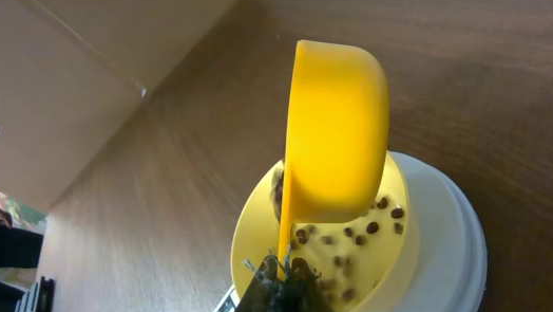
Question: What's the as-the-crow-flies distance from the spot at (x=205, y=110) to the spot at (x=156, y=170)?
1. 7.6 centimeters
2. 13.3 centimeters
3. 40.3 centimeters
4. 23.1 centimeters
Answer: 2

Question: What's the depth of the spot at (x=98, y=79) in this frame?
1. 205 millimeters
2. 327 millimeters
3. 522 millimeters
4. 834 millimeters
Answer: 4

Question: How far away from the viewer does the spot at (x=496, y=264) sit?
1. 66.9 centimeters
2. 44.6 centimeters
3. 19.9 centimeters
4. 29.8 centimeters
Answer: 3

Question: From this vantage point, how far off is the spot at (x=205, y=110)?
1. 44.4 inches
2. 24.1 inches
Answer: 2

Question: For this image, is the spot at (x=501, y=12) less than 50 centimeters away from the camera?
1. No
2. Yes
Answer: 2

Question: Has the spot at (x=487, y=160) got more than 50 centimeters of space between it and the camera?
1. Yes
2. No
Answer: 2

